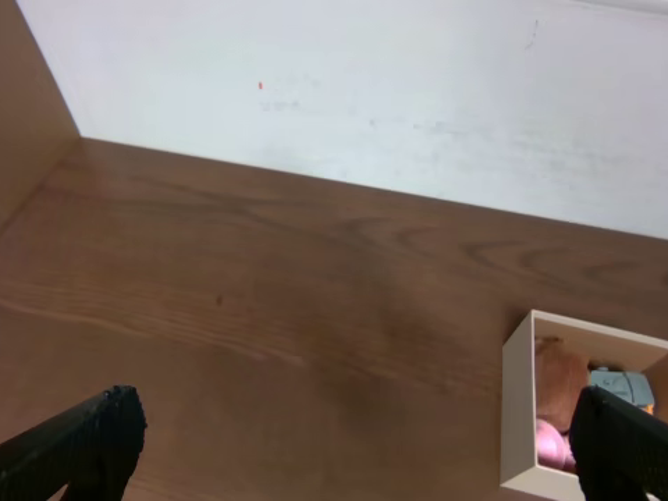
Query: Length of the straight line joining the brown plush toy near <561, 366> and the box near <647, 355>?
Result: 130 millimetres.
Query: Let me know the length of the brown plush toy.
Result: 106 millimetres.
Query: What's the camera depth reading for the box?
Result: 561 millimetres.
